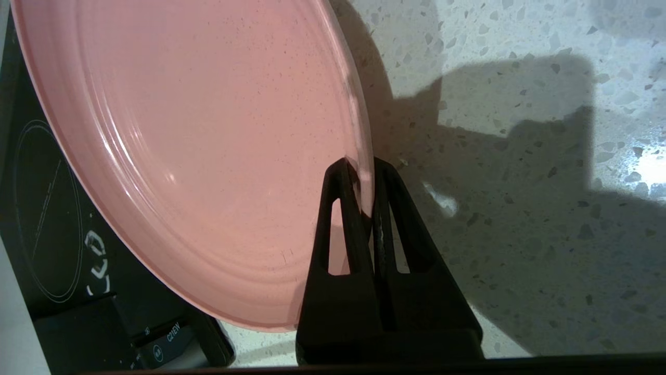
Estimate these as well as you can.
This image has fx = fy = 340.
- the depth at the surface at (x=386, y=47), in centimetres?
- That's 13.9 cm.
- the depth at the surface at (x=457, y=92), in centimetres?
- That's 12.8 cm.
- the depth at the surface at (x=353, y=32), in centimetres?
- That's 14.3 cm.
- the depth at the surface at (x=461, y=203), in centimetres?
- That's 13.0 cm.
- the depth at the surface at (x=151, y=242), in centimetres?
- That's 22.0 cm.
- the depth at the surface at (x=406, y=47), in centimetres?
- That's 13.6 cm.
